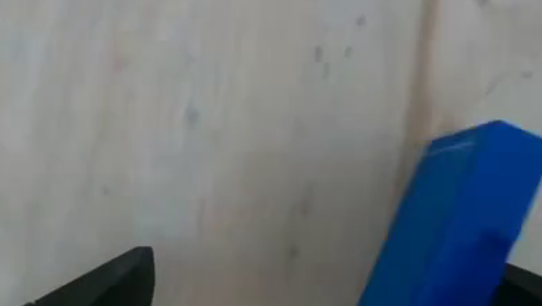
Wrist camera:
Depth reading at the small blue block at column 442, row 292? Measure in inches.
Answer: The small blue block at column 442, row 292 is at a depth of 3.5 in.
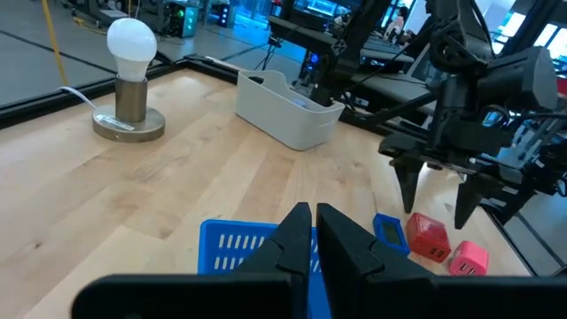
Depth reading at the red block at column 427, row 237? Measure in inches.
Answer: The red block at column 427, row 237 is at a depth of 14.3 in.
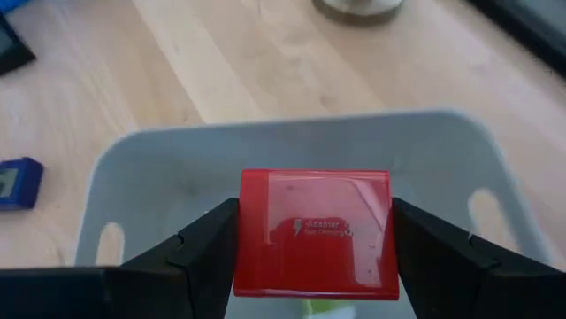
Depth reading at the red block at column 315, row 231? Measure in inches.
Answer: The red block at column 315, row 231 is at a depth of 3.8 in.
